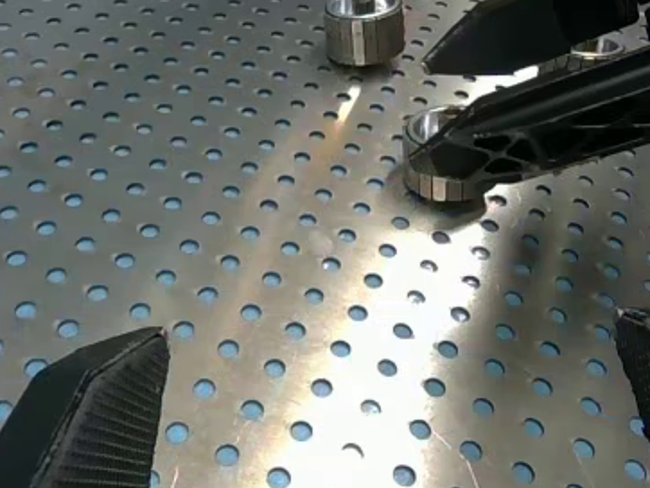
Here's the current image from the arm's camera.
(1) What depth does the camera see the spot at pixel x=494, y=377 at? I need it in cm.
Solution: 20.9cm
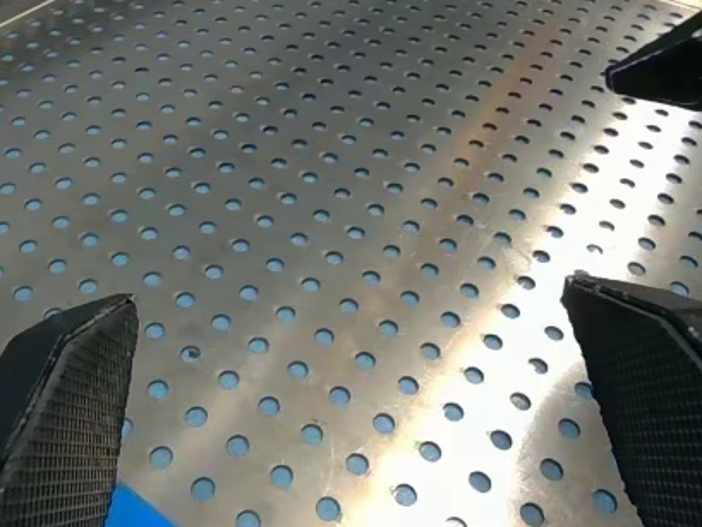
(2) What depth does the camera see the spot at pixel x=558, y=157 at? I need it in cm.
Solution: 29.0cm
